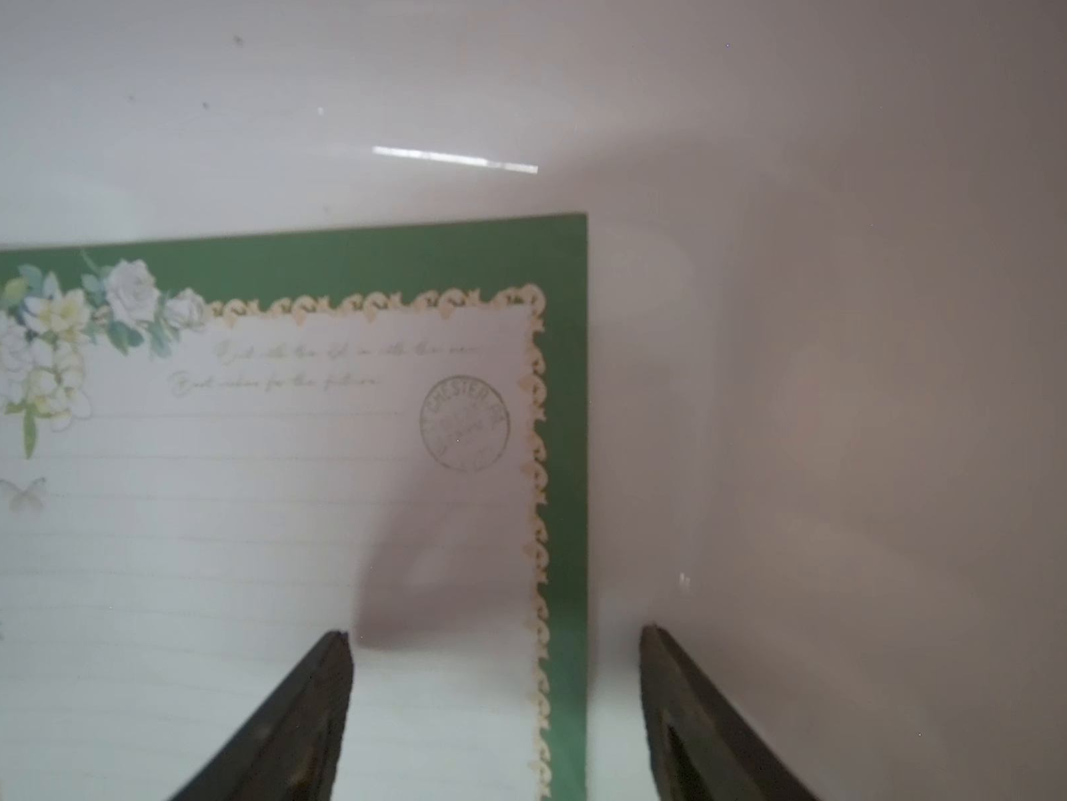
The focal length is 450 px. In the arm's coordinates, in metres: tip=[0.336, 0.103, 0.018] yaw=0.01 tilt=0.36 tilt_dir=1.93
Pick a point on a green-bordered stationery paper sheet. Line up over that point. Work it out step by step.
Green-bordered stationery paper sheet: at (220, 448)
Spot straight below the gripper: (506, 630)
Offset right in the picture: about -0.066 m
Offset up in the picture: about 0.039 m
Picture right, in the arm's axes = (cos(yaw), sin(yaw)) = (cos(0.01), sin(0.01)) = (1.000, 0.010)
Picture up, in the arm's axes = (-sin(yaw), cos(yaw)) = (-0.010, 1.000)
Move = offset right * picture right + offset up * picture up = -0.066 * (1.000, 0.010) + 0.039 * (-0.010, 1.000) = (-0.066, 0.038) m
Goal = tip + move = (0.336, 0.103) + (-0.066, 0.038) = (0.270, 0.141) m
Length of the move = sqrt((-0.066)^2 + 0.038^2) = 0.076 m
Already lined up (within 0.02 m)? 0.076 >= 0.02, so no
